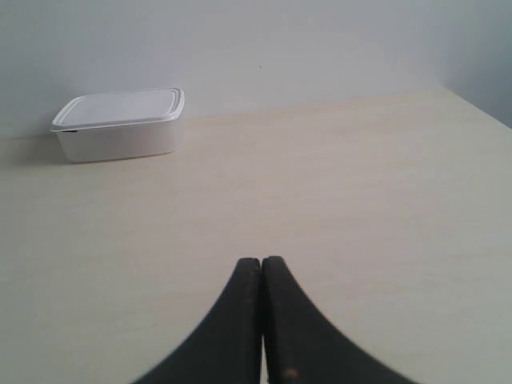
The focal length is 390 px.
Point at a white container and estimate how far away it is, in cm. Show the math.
Pixel: (119, 124)
Opposite edges: (52, 131), (179, 121)
Apparent span = √((179 - 52)² + (131 - 121)²) = 127 px
Actual span ≈ 17.6 cm
Depth = focal length · actual span / apparent span = 390 · 17.6 / 127 = 54.0 cm
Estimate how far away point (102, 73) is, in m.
0.633
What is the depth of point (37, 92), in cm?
63.7
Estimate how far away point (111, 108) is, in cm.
59.7
